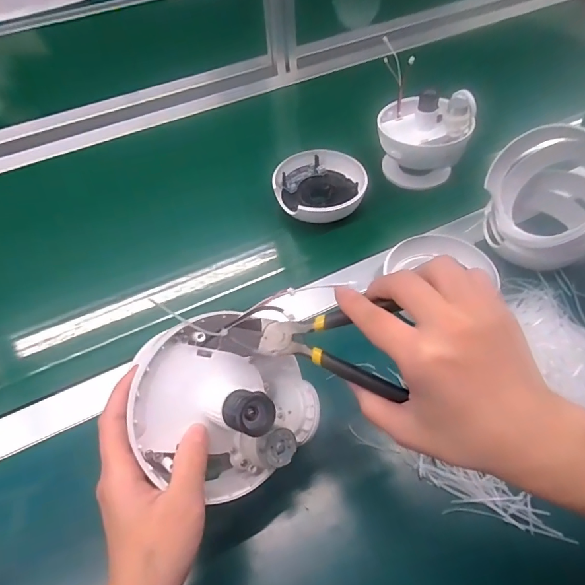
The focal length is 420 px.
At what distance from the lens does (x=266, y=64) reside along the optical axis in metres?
0.762

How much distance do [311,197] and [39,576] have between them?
0.469 metres

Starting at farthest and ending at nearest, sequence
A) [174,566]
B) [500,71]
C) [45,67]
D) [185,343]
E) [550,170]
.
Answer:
[45,67] → [500,71] → [550,170] → [185,343] → [174,566]

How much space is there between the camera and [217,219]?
1072 mm

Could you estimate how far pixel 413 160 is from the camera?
0.534 m

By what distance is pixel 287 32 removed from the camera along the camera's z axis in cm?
71.3

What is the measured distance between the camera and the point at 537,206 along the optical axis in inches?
20.88

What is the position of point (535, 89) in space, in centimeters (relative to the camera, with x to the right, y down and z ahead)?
(44.8, -37.4, 76.4)

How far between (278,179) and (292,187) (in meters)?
0.021

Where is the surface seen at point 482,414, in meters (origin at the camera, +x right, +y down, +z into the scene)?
(0.088, 0.057, 0.193)

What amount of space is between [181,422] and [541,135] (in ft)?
1.435

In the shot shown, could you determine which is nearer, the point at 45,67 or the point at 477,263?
the point at 477,263

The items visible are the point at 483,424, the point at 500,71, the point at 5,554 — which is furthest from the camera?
the point at 500,71

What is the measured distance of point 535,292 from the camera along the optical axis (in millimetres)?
453

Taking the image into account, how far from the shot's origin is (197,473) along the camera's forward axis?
237mm

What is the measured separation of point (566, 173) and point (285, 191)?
338 mm

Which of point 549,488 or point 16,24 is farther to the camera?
point 16,24

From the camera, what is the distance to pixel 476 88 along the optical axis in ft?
2.668

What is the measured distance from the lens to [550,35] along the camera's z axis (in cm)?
73.0

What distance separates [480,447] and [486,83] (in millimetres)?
821

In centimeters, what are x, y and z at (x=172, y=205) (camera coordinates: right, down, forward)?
(-30.5, -22.3, 105.6)

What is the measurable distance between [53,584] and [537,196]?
641 mm
